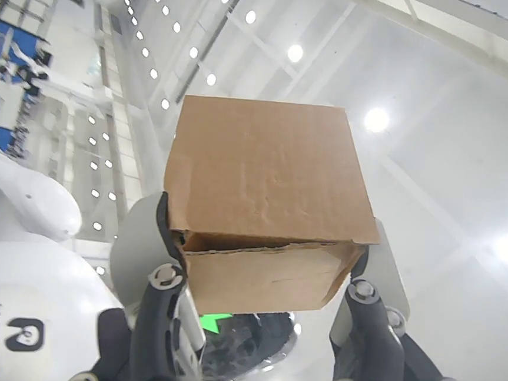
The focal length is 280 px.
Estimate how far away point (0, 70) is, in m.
4.788
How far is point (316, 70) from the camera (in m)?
6.896
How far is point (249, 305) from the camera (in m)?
0.143
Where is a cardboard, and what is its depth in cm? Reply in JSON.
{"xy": [272, 217], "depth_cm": 10.3}
